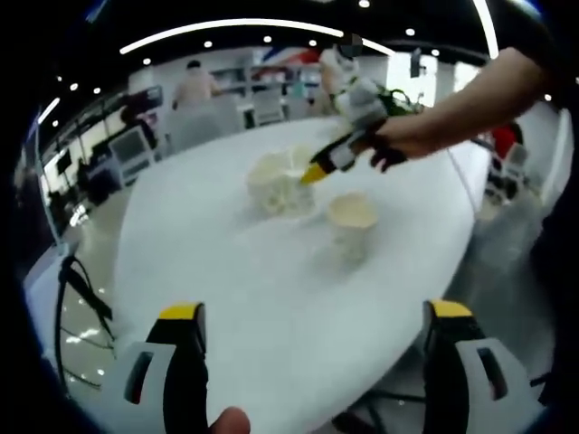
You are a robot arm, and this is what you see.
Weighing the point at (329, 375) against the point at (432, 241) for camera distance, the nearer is the point at (329, 375).
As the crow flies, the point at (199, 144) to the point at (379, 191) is 1008 mm.
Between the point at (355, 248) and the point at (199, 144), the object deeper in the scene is the point at (199, 144).
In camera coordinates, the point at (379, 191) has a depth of 460 mm.
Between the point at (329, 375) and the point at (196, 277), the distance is 248 mm.
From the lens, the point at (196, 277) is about 270 mm away.
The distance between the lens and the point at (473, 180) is 560 mm.
